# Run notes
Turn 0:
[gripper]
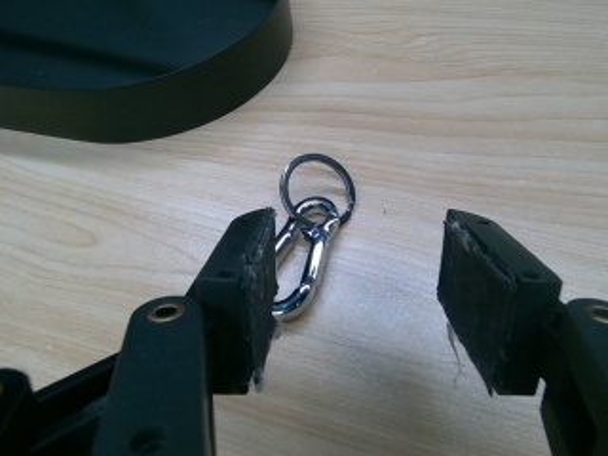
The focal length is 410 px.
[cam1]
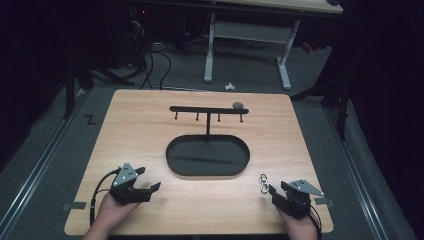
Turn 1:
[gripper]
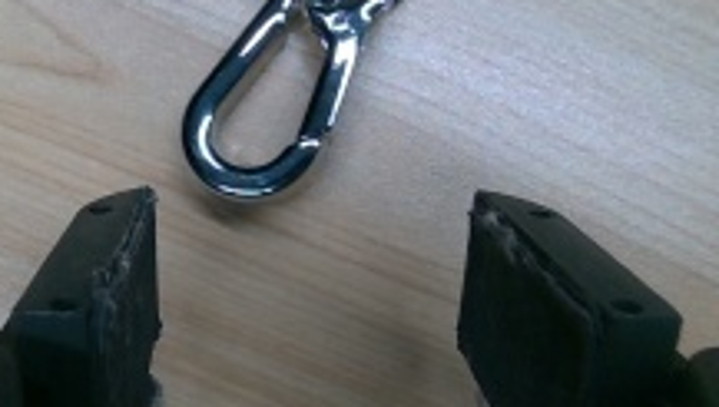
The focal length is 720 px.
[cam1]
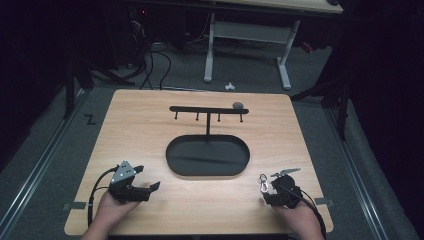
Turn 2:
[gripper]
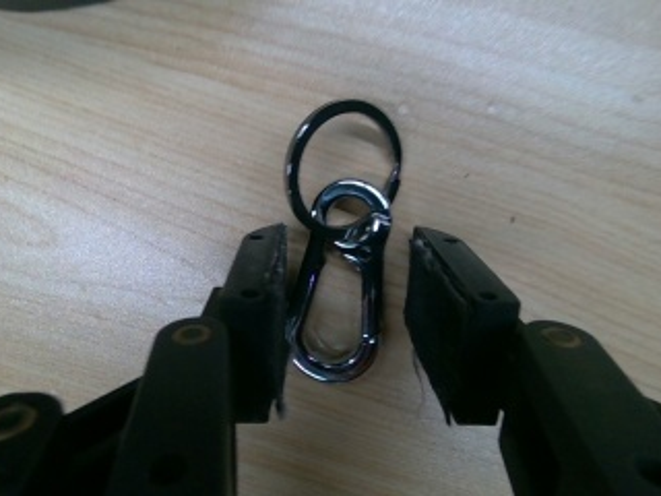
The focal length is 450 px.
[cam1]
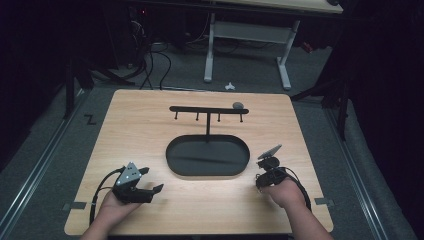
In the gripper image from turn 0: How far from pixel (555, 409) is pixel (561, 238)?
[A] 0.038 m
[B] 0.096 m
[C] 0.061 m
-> B
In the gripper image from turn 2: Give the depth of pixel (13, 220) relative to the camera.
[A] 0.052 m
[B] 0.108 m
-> B
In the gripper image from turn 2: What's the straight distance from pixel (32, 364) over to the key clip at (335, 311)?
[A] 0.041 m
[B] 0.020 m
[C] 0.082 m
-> C
